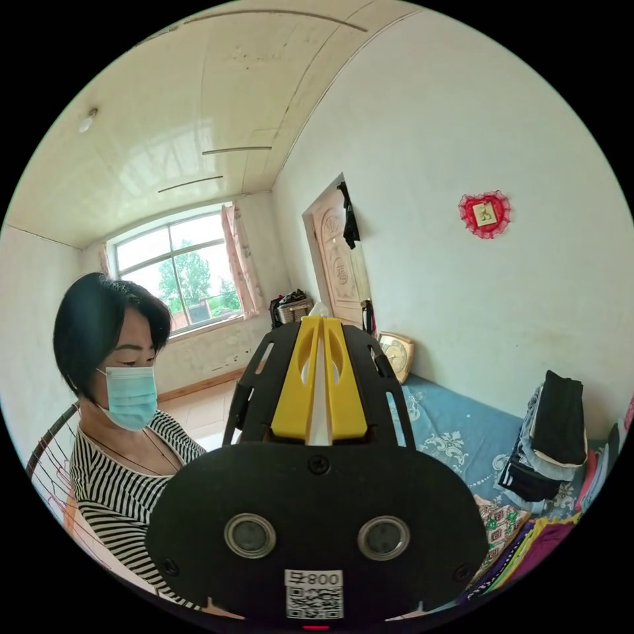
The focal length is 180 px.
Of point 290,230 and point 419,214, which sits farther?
point 290,230

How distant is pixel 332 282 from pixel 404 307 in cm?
129.5

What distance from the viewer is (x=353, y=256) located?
74.57 inches

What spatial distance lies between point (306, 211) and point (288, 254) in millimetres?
1140

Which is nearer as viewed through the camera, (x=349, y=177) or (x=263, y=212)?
(x=349, y=177)

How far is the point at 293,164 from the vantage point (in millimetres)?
2289

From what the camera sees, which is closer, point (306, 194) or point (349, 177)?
point (349, 177)

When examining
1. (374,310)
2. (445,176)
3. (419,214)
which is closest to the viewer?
(445,176)

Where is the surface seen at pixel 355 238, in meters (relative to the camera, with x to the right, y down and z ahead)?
(0.345, -0.819, 1.672)

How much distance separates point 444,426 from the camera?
35.10 inches

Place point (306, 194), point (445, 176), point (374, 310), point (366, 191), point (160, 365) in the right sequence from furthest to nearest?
point (160, 365)
point (306, 194)
point (374, 310)
point (366, 191)
point (445, 176)

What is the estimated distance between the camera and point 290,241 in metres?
3.168

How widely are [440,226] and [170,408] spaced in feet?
16.030

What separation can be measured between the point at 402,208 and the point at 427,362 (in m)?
1.217

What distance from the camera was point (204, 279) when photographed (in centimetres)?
337.5

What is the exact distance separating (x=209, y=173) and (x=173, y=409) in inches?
170.65

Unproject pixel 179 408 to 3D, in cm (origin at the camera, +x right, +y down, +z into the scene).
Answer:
(-278.3, 169.7, 277.6)

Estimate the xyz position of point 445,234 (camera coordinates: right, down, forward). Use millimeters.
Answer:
(802, -560, 943)

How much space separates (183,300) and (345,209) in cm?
356.3

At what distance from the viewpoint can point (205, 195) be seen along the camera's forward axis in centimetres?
266.5

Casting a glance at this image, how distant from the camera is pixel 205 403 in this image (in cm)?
287.4

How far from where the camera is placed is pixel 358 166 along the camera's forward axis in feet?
4.383

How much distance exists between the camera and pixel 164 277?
9.958ft
